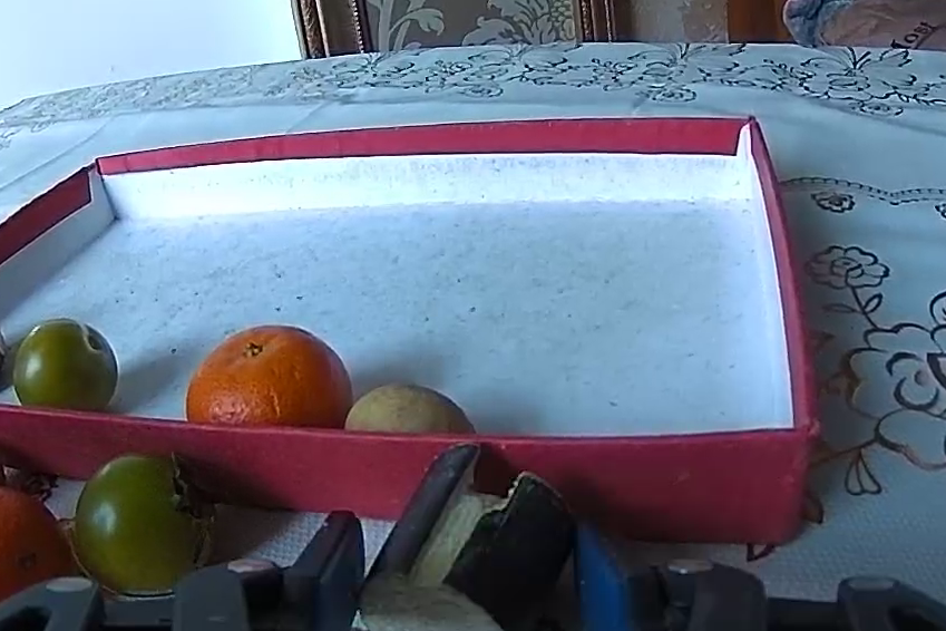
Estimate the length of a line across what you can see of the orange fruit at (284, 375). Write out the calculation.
True size ≈ 4.1 cm
Opposite edges: (193, 373), (348, 378)
Size in the image = √((348 - 193)² + (378 - 373)²) = 155 px
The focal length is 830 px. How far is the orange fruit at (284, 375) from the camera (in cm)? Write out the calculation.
Depth = focal length × true size / size in the image = 830 × 4.1 / 155 = 22.0 cm
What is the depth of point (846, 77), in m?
0.474
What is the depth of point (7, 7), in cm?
83.2
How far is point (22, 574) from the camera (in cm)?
16.8
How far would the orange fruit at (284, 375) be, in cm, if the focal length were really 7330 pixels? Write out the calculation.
Depth = focal length × true size / size in the image = 7330 × 4.1 / 155 = 193.9 cm
